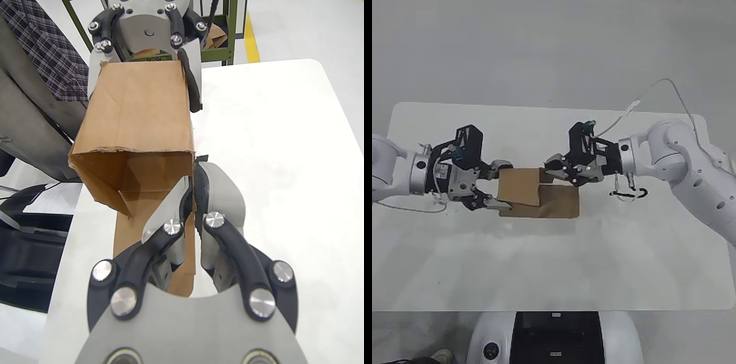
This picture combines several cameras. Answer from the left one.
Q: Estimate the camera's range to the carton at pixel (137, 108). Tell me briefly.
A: Depth: 12.4 cm.
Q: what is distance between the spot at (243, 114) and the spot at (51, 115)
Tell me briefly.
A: My estimate is 64.0 cm.
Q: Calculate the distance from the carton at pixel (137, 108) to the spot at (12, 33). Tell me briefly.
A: I get 60.3 cm.
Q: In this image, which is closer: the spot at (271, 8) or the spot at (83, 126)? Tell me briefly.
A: The closer one is the spot at (83, 126).
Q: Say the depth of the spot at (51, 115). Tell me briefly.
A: Maybe 64.8 cm.
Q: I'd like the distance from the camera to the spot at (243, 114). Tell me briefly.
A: 40.7 cm.
